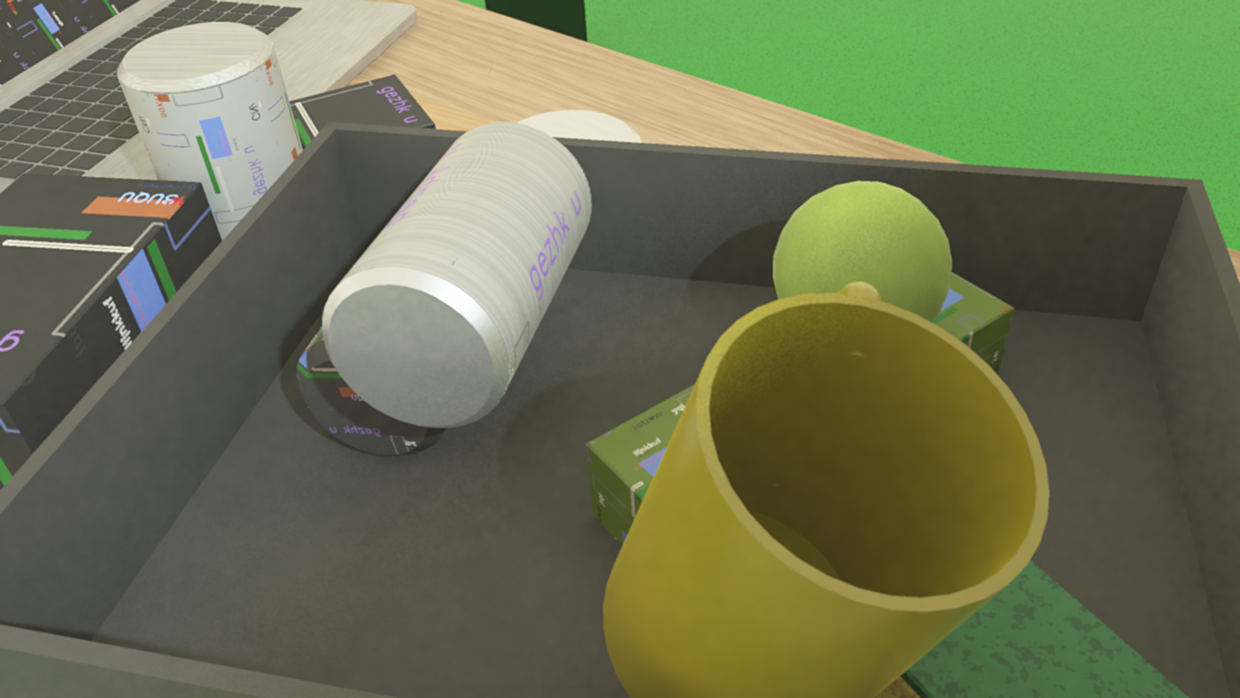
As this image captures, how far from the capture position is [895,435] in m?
0.288

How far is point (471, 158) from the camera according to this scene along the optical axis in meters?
0.395

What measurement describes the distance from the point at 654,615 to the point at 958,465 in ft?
0.288

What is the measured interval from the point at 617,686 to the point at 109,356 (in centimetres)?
26.2

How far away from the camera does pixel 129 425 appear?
1.265 ft

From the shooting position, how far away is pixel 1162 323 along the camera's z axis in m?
0.449

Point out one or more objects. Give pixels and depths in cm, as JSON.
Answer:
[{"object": "mug", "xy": [839, 486], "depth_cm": 31.6}, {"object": "can", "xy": [213, 112], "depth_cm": 49.3}]

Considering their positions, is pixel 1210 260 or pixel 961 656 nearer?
pixel 961 656

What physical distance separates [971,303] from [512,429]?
0.656 feet

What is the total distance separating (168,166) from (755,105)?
1.153 ft

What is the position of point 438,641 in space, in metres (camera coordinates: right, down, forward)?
(-0.064, 0.103, 0.369)

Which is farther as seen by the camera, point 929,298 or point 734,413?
point 929,298

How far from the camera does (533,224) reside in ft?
1.240

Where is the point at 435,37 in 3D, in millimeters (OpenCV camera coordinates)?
(-137, -231, 776)

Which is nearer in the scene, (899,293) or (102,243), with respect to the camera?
(899,293)

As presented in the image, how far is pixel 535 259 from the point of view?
0.371m

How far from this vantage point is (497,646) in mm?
366

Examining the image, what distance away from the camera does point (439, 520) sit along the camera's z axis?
16.22 inches
